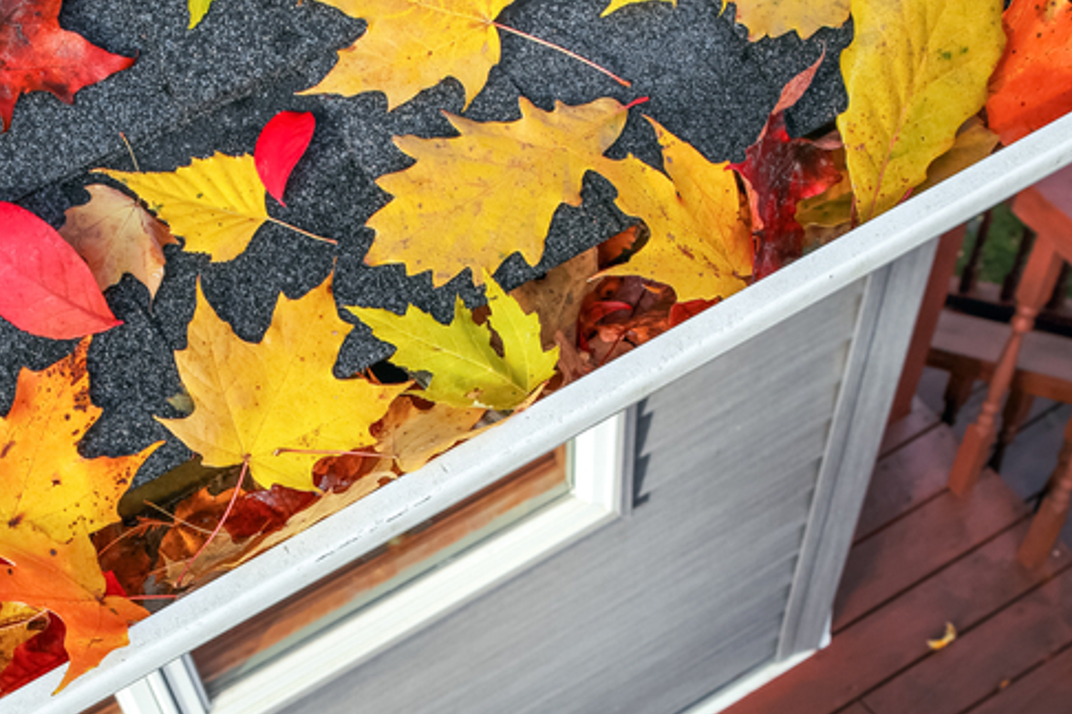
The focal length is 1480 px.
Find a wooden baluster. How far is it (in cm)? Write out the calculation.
Position in the image: (1006, 364)
Edge pixels: (958, 492), (1051, 245)
Apparent size = sqrt((1051 - 958)^2 + (492 - 245)^2) = 264 px
True size ≈ 45.7 cm
Distance = focal length * true size / apparent size = 1480 * 45.7 / 264 = 256.2 cm
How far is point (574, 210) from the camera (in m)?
1.297
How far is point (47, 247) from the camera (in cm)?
126.3
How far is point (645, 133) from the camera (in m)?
1.308
